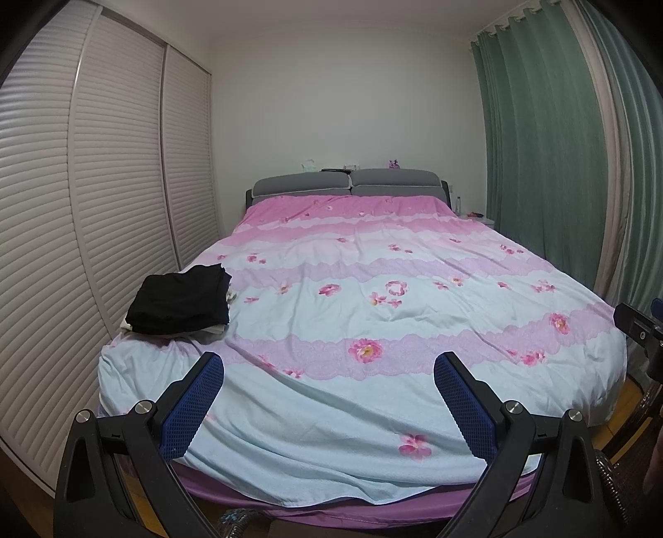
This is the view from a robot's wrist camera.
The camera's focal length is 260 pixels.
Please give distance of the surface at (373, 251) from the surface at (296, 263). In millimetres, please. Close to 303 mm.
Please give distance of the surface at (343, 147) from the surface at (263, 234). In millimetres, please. Close to 1491 mm.
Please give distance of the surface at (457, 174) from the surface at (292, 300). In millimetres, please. Close to 2487 mm.
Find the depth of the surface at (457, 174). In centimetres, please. That's 231.7 cm.
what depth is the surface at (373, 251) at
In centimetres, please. Roughly 98.5 cm from the viewpoint.
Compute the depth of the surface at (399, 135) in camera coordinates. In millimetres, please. Looks like 2213 mm.
